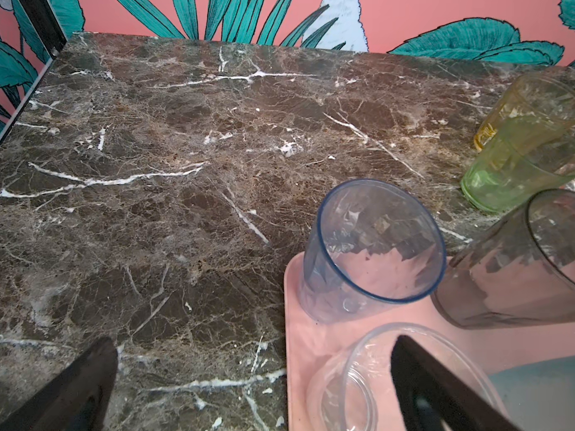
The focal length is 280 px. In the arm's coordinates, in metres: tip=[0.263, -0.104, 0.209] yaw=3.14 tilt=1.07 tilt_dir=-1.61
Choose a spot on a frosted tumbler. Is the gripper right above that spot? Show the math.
Frosted tumbler: pixel (382, 240)
Spot straight below the gripper: (232, 381)
Offset right in the picture ≈ 0.116 m
Offset up in the picture ≈ 0.085 m
Picture right, in the arm's axes = (cos(yaw), sin(yaw)) = (cos(3.14), sin(3.14)) = (-1.000, 0.002)
Picture up, in the arm's axes = (-sin(yaw), cos(yaw)) = (-0.002, -1.000)
Move = offset right × picture right + offset up × picture up = 0.116 × (-1.000, 0.002) + 0.085 × (-0.002, -1.000) = (-0.116, -0.085) m
Target = tip + move = (0.263, -0.104) + (-0.116, -0.085) = (0.147, -0.189) m
Length of the move = √((-0.116)² + (-0.085)²) = 0.144 m
Lined up (within 0.02 m)? 0.144 ≥ 0.02, so no
